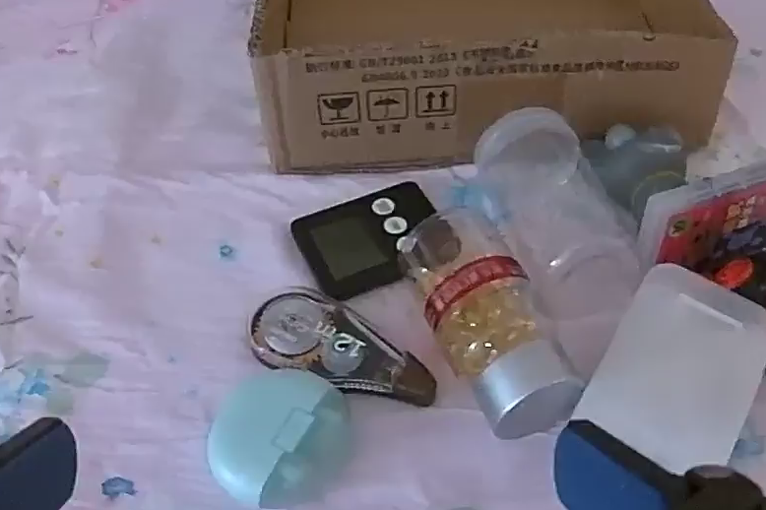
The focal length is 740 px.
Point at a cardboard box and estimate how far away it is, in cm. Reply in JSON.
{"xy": [420, 6], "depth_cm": 47.3}
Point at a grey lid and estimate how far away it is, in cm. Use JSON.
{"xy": [530, 388], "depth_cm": 25.0}
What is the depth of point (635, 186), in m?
0.330
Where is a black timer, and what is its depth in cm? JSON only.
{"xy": [350, 241], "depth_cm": 34.5}
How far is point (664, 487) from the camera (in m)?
0.095
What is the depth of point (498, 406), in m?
0.256
